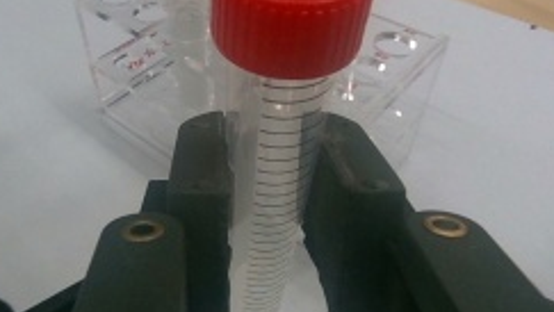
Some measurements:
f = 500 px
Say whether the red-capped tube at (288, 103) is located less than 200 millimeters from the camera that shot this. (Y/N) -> Y
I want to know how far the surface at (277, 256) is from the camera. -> 100 millimeters
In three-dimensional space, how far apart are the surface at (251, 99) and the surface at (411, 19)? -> 318 millimeters
